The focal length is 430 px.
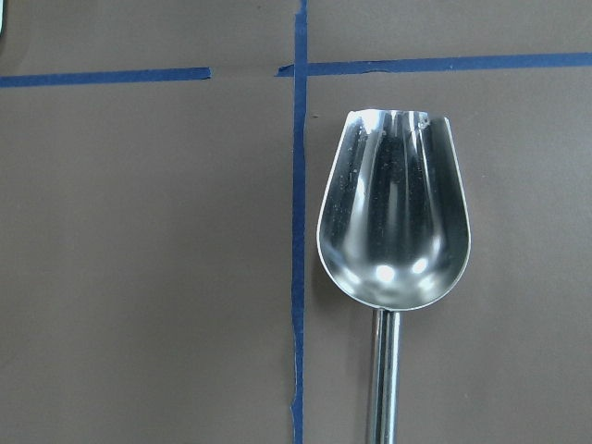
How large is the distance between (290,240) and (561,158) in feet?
0.68

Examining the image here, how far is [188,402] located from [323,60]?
28.5 cm

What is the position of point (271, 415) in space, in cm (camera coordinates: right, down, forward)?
(-1.9, 14.7, 32.3)

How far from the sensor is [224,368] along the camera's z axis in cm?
32.8

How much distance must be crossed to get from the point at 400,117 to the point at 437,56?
0.06 metres

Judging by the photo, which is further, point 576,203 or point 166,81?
point 166,81

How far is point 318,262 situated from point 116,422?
0.20 metres

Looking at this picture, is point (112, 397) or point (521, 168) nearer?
point (521, 168)

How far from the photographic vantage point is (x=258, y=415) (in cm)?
32.4

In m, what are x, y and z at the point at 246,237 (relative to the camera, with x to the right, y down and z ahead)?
(-0.039, 0.013, 0.332)

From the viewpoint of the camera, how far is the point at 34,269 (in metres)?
0.35

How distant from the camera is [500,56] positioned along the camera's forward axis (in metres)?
0.32

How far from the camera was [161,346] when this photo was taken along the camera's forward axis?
334 millimetres

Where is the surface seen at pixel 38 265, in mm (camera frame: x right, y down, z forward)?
(-211, 37, 348)

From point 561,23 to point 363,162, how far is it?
18.0cm

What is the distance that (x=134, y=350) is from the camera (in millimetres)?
336

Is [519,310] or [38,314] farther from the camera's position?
[38,314]

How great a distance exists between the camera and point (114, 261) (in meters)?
0.34

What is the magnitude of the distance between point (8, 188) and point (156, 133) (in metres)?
0.13

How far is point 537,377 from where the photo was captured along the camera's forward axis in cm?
30.5

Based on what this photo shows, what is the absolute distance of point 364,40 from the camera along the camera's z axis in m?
0.33
